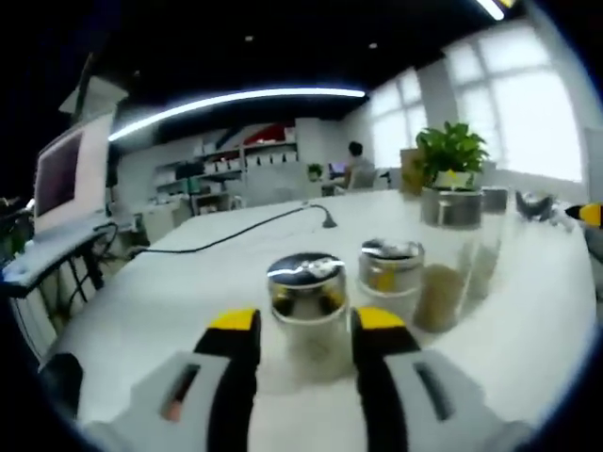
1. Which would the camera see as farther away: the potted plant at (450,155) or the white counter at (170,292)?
That would be the potted plant.
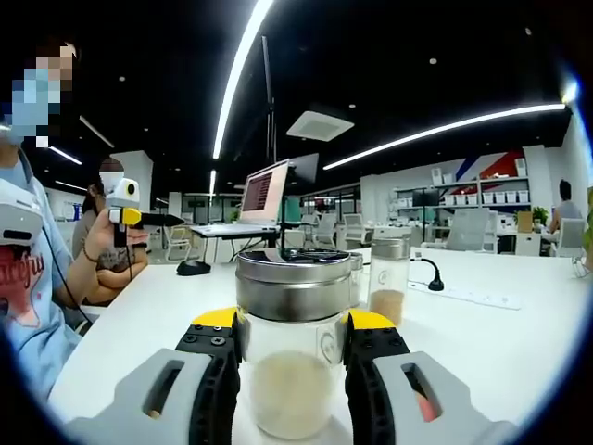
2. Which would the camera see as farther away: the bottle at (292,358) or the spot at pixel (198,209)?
That would be the spot at pixel (198,209).
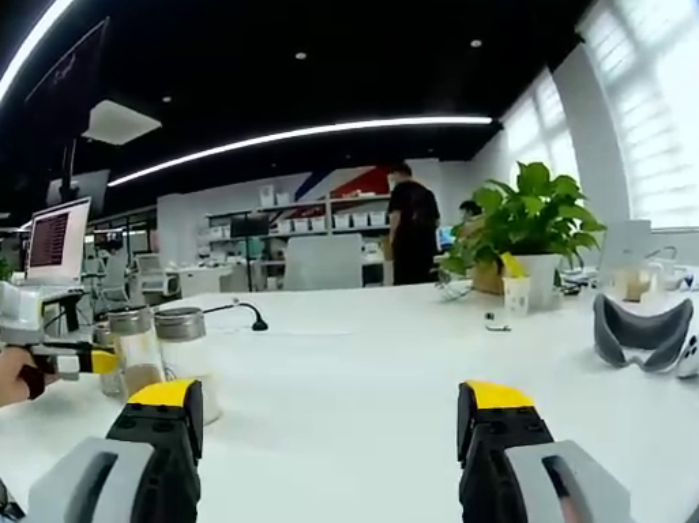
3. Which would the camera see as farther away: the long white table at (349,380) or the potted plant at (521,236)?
That would be the potted plant.
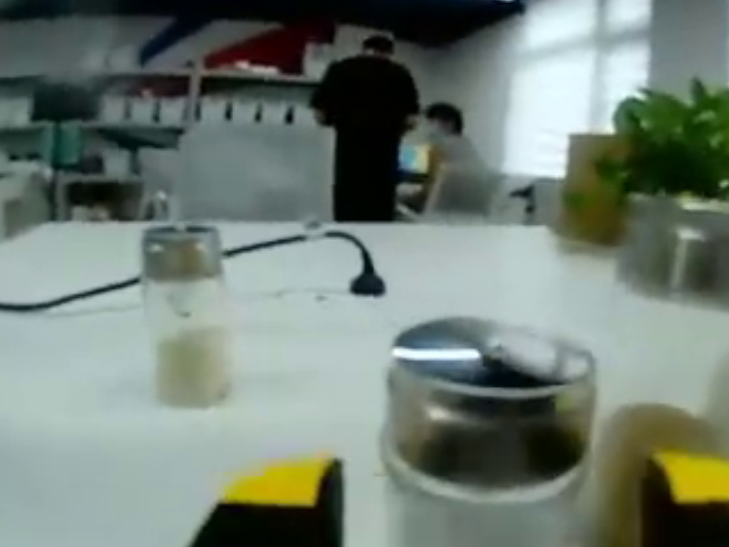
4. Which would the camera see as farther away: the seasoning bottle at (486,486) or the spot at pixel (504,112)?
That would be the spot at pixel (504,112).
